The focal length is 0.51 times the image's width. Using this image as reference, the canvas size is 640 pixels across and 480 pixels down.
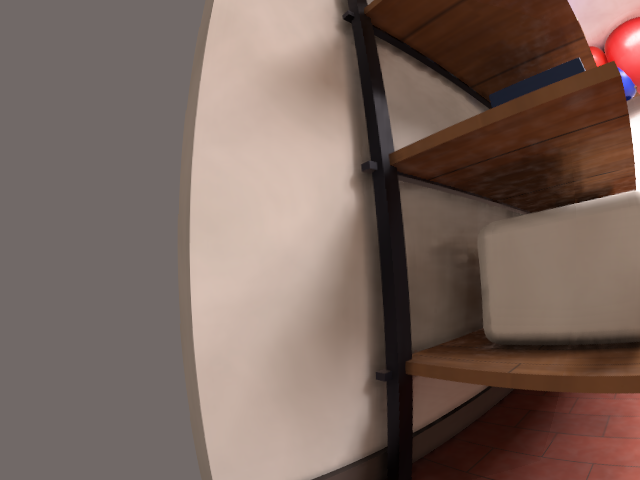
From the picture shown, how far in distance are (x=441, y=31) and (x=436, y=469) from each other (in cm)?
136.1

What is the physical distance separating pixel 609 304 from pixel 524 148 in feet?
1.333

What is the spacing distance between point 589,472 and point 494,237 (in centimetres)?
67.8

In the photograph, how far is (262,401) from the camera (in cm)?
57.9

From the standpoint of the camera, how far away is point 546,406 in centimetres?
91.0

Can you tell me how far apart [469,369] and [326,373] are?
0.996 feet

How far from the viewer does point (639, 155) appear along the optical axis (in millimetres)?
2584

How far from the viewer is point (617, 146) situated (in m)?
0.580

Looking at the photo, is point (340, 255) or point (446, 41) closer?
point (340, 255)

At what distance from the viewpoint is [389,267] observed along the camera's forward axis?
2.397ft

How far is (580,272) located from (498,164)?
0.364m

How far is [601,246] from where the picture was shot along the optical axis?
1.614ft

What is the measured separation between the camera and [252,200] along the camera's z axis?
25.11 inches

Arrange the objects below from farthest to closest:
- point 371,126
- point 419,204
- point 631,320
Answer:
point 419,204, point 371,126, point 631,320

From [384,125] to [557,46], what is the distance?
88.5 centimetres

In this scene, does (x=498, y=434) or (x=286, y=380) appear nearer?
(x=286, y=380)

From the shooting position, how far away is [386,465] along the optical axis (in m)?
0.704

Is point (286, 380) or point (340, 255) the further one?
point (340, 255)

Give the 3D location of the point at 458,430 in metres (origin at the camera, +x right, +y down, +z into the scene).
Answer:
(0.464, 0.639, 0.897)

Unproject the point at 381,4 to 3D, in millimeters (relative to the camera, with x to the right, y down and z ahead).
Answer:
(187, -715, 800)

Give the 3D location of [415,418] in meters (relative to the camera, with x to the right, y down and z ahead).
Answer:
(0.274, 0.512, 0.813)

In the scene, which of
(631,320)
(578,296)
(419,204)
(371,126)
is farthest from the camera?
(419,204)

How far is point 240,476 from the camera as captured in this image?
1.701 ft
